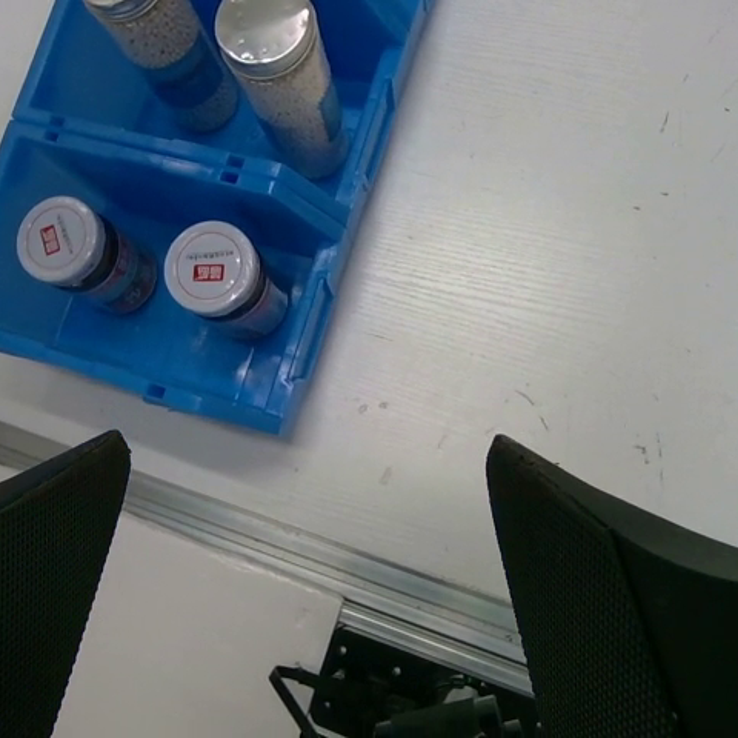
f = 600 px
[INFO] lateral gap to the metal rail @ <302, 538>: Left by 1.6cm
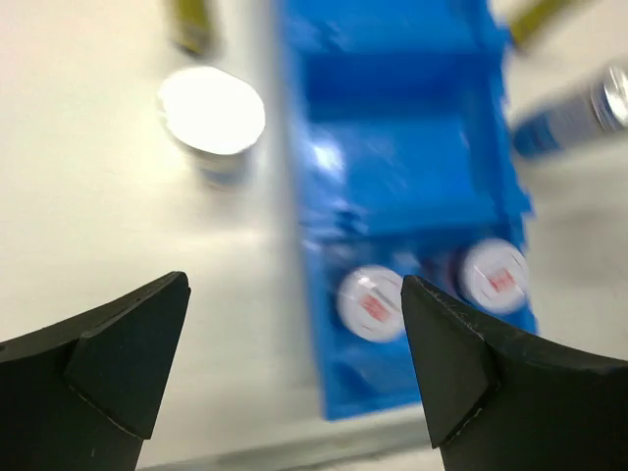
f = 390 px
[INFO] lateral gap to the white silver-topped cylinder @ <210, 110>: Left by 5.8cm
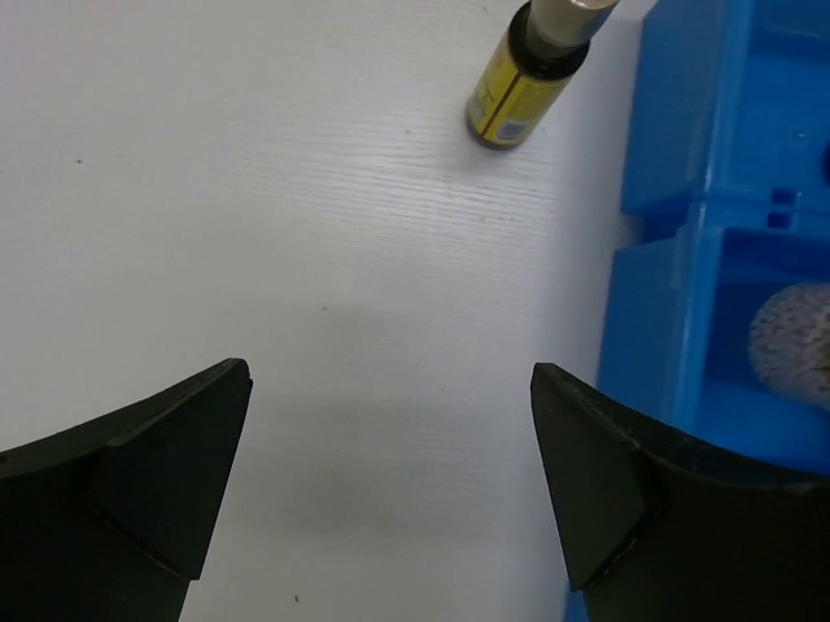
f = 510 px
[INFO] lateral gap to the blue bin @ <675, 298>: Right by 13.3cm
